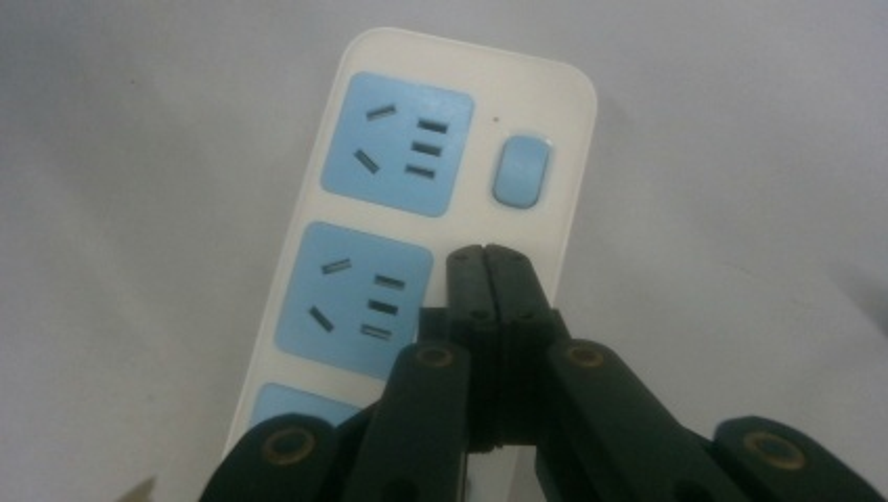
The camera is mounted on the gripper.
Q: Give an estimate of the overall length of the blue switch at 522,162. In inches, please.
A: 0.7
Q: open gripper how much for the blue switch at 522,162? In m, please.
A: 0.011
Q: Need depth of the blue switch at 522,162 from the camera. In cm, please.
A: 10.9
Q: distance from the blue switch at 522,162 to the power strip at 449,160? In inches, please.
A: 0.7
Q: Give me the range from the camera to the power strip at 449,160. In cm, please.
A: 11.4
